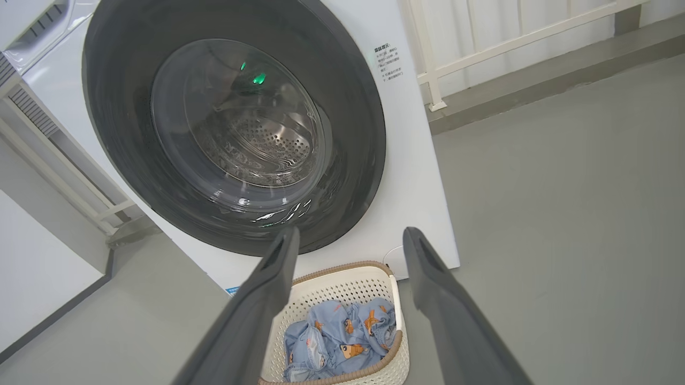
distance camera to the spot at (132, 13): 318 mm
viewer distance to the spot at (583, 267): 480 mm
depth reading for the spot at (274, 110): 445 mm
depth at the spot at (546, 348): 407 mm
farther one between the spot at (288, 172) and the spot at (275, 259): The spot at (288, 172)
